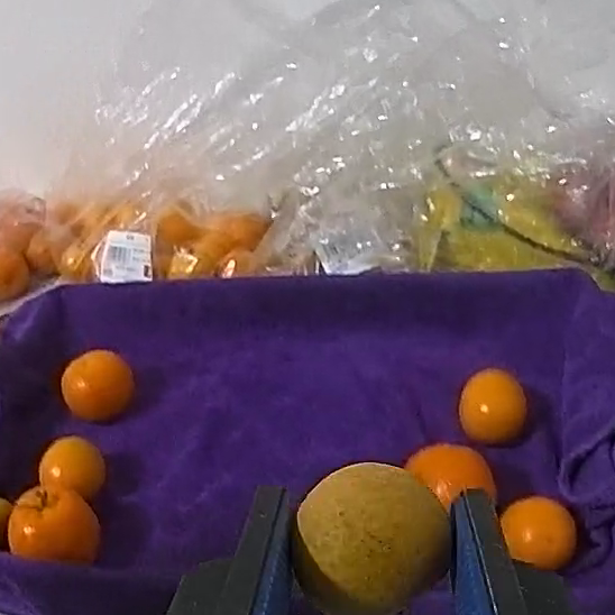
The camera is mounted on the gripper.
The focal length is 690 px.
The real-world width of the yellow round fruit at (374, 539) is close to 3 cm.
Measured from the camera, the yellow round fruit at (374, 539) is 11 cm away.
